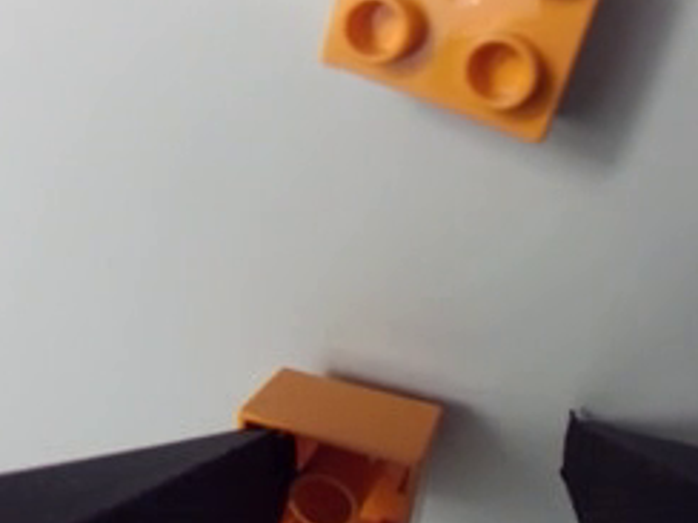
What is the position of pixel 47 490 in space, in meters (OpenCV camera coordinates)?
(-0.036, 0.026, 0.067)

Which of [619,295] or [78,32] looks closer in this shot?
[619,295]

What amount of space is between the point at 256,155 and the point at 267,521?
2.66 inches

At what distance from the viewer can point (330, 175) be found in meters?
0.11

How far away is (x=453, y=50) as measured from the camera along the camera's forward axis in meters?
0.08

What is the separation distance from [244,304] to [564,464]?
6.9 cm

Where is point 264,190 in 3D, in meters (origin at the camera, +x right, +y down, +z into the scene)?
(-0.016, -0.013, 0.118)

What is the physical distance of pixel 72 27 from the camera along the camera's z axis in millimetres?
121

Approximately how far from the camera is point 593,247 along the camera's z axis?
98 millimetres

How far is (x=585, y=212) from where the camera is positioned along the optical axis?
96mm

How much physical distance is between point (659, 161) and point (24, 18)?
0.431 feet

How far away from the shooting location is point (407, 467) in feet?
0.41

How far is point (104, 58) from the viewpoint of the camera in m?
0.12

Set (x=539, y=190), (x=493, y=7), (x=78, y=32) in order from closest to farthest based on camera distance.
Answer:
(x=493, y=7) < (x=539, y=190) < (x=78, y=32)

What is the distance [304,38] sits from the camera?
0.10 m

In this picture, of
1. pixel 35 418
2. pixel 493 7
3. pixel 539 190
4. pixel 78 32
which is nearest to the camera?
pixel 493 7

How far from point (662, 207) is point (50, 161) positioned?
0.417 feet

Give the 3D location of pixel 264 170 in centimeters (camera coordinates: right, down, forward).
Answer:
(-1.5, -1.6, 11.6)

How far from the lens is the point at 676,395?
10.2cm

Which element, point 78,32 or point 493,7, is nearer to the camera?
point 493,7

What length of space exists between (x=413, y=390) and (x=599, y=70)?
6.8 centimetres

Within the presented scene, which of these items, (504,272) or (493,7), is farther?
(504,272)

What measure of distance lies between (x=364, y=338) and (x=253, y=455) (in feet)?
0.10
